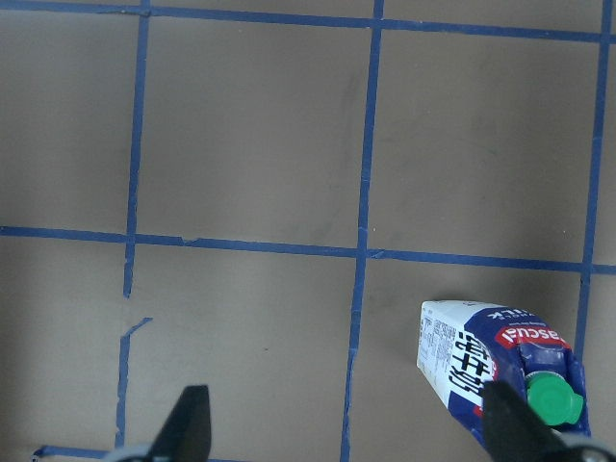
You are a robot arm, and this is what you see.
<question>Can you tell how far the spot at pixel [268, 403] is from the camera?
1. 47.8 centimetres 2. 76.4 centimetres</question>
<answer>1</answer>
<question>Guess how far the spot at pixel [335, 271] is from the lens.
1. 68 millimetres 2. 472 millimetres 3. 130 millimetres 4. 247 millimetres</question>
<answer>2</answer>
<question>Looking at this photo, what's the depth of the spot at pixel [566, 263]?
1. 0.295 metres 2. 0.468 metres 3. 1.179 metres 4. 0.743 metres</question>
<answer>2</answer>
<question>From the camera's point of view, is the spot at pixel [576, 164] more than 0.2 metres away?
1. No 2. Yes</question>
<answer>2</answer>
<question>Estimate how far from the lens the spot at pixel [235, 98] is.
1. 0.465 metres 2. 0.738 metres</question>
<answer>1</answer>
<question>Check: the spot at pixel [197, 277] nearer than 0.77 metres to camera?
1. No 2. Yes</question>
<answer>2</answer>
